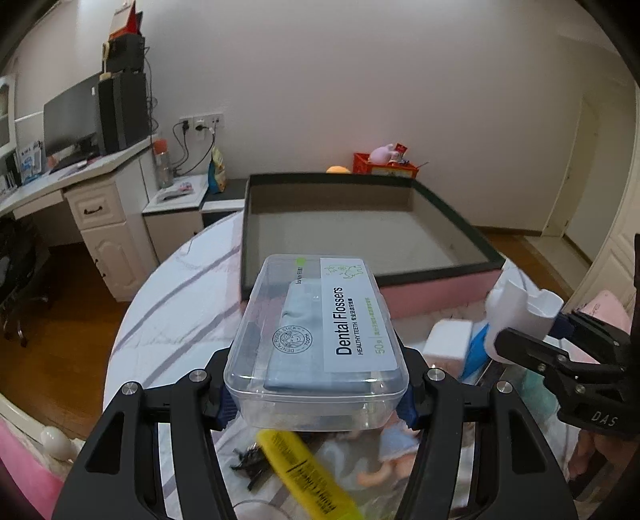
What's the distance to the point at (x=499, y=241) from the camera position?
75.0 inches

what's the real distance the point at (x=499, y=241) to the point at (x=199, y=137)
102.0 inches

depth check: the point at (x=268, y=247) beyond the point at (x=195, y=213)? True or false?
False

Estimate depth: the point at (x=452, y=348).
6.9 inches

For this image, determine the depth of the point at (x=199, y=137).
42.7 inches

